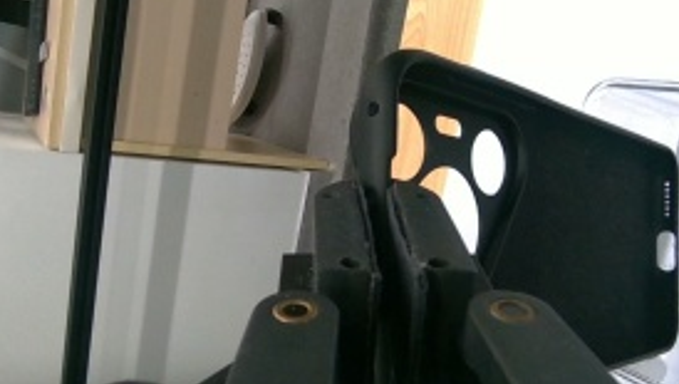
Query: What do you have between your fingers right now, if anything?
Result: I'm gripping the edge of a black phone case.
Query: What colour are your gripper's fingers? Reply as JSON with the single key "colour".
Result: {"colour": "black"}
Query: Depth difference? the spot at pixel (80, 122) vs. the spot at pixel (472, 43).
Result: About 0.795 m.
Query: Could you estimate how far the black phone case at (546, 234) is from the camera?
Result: The depth is 0.151 m.
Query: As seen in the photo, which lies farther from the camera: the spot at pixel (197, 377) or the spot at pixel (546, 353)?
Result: The spot at pixel (197, 377) is the farther one.
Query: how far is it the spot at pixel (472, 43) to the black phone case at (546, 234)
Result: They're about 0.226 m apart.
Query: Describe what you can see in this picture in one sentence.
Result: A dark two-fingered gripper holds an empty black phone case with camera cutouts, with pale wooden panels, a grey surface and a bright white area behind it.
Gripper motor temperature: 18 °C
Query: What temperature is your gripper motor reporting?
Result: 18 °C
